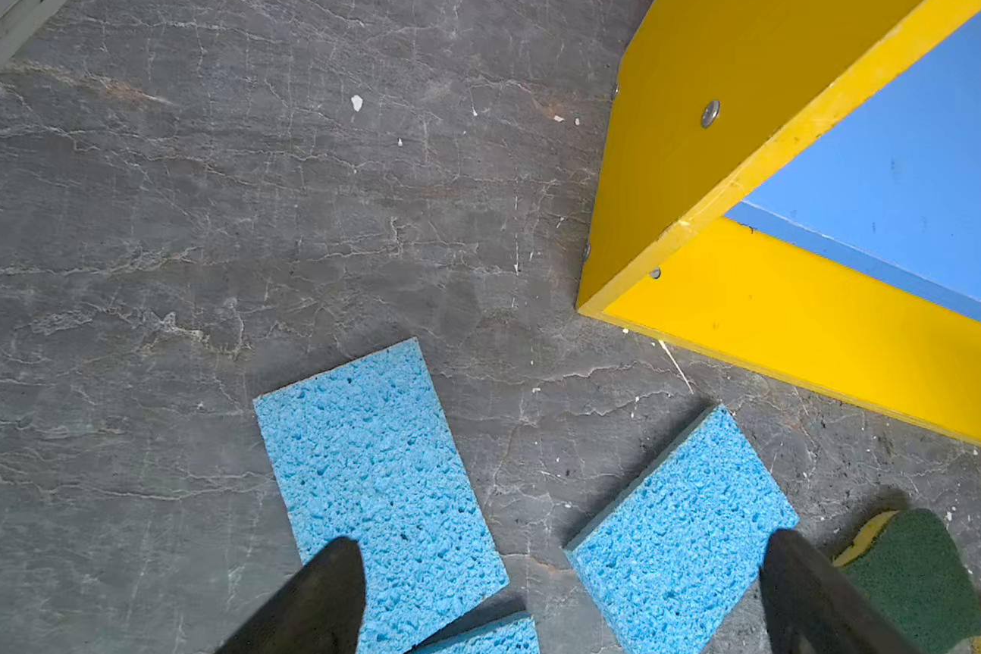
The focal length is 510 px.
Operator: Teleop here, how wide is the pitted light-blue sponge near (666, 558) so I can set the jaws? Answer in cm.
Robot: 8.0 cm
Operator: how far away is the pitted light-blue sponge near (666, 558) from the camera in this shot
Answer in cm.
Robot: 26.3 cm
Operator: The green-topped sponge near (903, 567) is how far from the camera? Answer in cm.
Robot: 30.1 cm
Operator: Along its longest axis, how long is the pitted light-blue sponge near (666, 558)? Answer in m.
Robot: 0.120 m
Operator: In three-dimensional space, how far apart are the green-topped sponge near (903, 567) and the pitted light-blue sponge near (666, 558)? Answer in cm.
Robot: 15.4 cm
